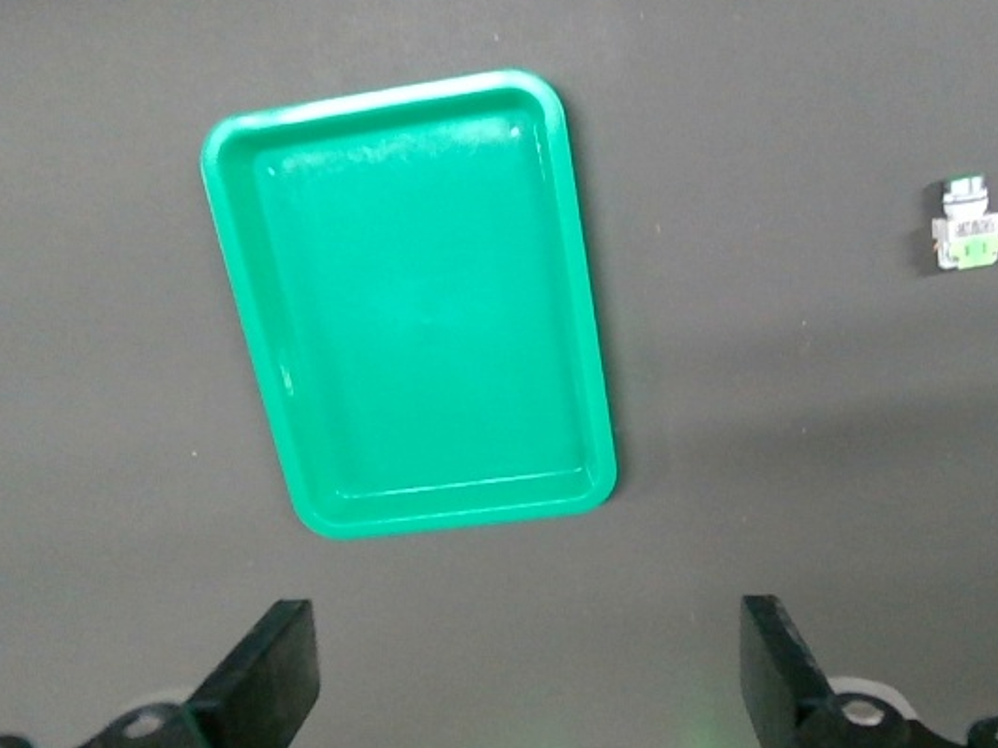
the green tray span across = 26 cm
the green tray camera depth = 55 cm
